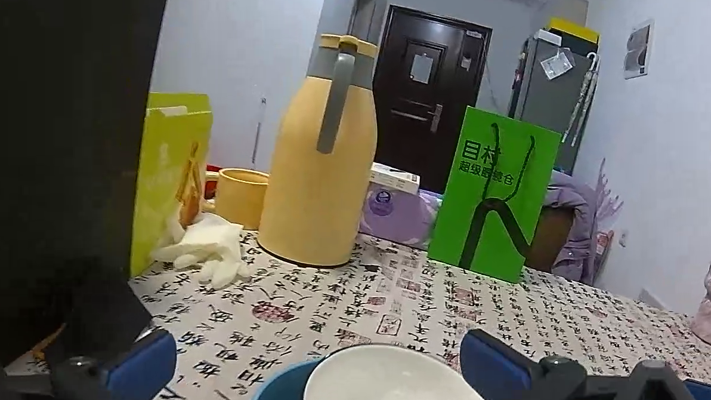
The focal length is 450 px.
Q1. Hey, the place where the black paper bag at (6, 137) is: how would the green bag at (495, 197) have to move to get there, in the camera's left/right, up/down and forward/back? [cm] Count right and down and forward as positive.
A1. [-50.4, -1.2, -47.8]

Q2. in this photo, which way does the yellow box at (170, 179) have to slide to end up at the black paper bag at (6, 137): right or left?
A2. left

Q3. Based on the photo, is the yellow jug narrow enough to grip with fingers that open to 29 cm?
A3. Yes

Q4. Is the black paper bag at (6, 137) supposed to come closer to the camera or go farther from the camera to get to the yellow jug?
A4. farther

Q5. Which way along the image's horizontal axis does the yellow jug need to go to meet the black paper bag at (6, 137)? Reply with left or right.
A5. left

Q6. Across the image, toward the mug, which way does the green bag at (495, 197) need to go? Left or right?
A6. left

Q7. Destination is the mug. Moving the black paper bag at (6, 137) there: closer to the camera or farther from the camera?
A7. farther

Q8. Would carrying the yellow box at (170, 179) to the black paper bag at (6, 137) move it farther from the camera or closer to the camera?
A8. closer

